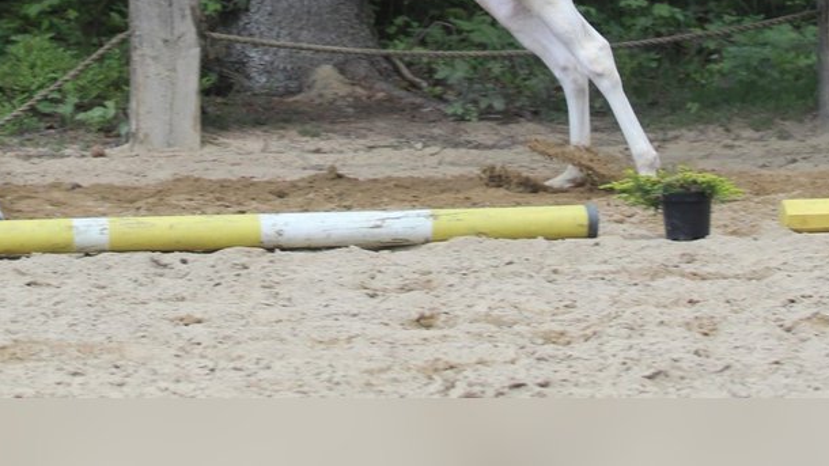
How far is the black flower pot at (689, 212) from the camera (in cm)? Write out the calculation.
Endpoints: (660, 206), (712, 206)
Real size ≈ 17.1 cm
Size in the image = 712 - 660 = 52 px
Focal length ≈ 3690 px
Depth = focal length × real size / size in the image = 3690 × 17.1 / 52 = 1213.4 cm
